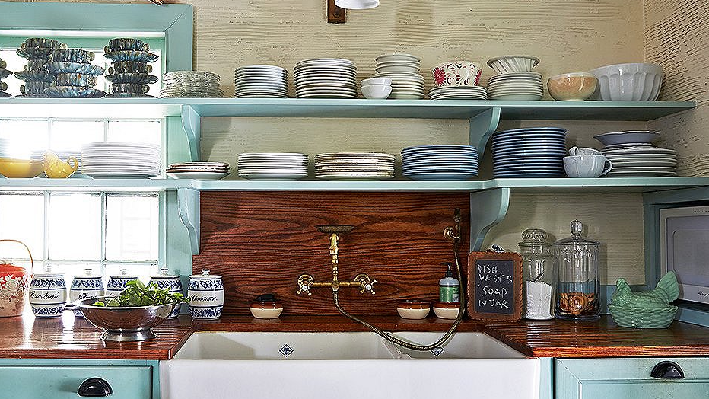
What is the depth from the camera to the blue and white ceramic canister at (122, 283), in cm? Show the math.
Edges: (106, 295), (132, 274)
True span parallel to the image plane ≈ 11.9 cm
Span in pixels = sqrt((132 - 106)^2 + (295 - 274)^2) = 33 px
Focal length ≈ 700 px
Distance from the camera = focal length * true span / span in pixels = 700 * 11.9 / 33 = 252.4 cm
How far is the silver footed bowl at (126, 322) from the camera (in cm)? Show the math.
Edges: (67, 306), (167, 316)
True span parallel to the image plane ≈ 29.3 cm
Span in pixels = sqrt((167 - 67)^2 + (316 - 306)^2) = 100 px
Distance from the camera = focal length * true span / span in pixels = 700 * 29.3 / 100 = 205.1 cm
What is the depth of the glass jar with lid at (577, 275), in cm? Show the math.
Edges: (577, 220), (577, 319)
True span parallel to the image plane ≈ 36.9 cm
Span in pixels = 319 - 220 = 99 px
Distance from the camera = focal length * true span / span in pixels = 700 * 36.9 / 99 = 260.9 cm
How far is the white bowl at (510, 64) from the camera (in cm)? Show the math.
Edges: (487, 65), (540, 60)
True span parallel to the image plane ≈ 19.1 cm
Span in pixels = sqrt((540 - 487)^2 + (65 - 60)^2) = 53 px
Distance from the camera = focal length * true span / span in pixels = 700 * 19.1 / 53 = 252.3 cm
